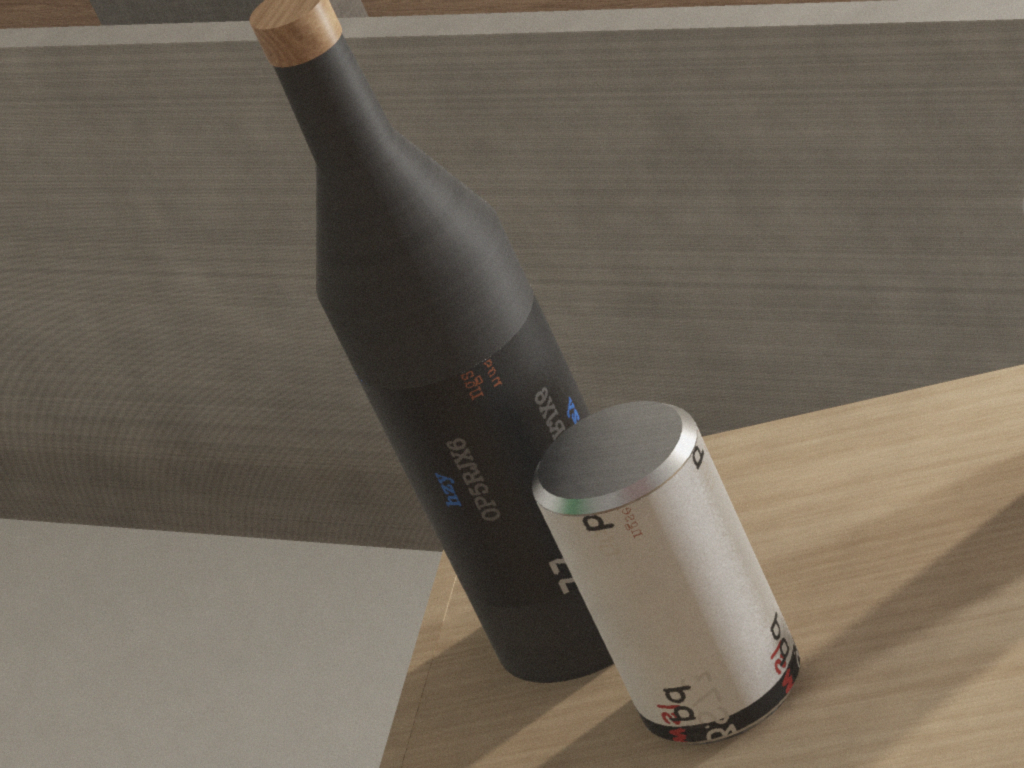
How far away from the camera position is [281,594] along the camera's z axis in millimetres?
2456

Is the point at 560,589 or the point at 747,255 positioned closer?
the point at 560,589

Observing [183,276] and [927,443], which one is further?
[183,276]

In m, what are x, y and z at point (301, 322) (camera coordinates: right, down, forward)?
(-0.126, -0.037, 2.474)

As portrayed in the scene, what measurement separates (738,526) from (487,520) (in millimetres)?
108

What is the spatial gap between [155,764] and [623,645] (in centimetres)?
84.6

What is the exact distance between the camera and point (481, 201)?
158.3 centimetres

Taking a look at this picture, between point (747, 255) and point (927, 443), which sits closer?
point (927, 443)

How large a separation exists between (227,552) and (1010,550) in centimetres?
98.4

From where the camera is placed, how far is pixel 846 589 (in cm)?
162.7

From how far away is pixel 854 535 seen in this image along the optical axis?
1.66 metres

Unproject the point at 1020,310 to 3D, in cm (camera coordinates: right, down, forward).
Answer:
(26.3, -3.8, 213.8)

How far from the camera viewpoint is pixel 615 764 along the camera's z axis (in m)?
1.59

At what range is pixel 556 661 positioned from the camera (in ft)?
5.40

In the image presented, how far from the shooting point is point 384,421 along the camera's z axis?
160.4cm

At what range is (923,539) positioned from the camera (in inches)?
64.35

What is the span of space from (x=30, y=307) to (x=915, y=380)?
25.91 inches
